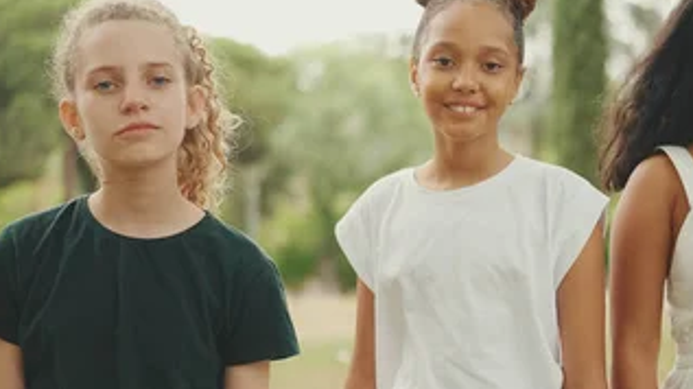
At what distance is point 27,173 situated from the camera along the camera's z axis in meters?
25.9

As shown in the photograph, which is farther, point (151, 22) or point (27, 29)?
point (27, 29)

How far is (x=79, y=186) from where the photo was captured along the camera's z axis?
980 inches

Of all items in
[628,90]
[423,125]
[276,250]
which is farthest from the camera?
[423,125]

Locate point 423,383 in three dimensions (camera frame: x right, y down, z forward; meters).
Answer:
(0.13, 0.33, 2.22)

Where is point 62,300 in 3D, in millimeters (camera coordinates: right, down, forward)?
(-464, 174, 2129)

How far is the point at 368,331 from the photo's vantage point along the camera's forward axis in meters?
2.36

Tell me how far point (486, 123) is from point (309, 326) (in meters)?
14.2

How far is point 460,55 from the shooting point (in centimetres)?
228

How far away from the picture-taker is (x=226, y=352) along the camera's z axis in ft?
7.07

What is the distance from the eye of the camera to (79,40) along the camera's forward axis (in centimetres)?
224

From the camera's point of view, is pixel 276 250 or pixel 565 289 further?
pixel 276 250

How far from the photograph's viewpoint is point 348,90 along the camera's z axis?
1399 inches

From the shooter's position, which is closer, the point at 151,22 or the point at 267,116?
the point at 151,22

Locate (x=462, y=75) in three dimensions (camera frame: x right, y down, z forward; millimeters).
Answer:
(206, -212, 2261)

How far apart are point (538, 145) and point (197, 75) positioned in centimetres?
3274

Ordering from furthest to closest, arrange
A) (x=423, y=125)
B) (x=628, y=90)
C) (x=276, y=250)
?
(x=423, y=125) → (x=276, y=250) → (x=628, y=90)

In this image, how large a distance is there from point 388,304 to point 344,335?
477 inches

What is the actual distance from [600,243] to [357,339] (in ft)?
1.60

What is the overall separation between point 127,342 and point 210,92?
20.6 inches

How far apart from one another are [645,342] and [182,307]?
830 mm

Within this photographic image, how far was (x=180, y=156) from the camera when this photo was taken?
94.4 inches

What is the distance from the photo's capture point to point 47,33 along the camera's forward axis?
23.8 metres
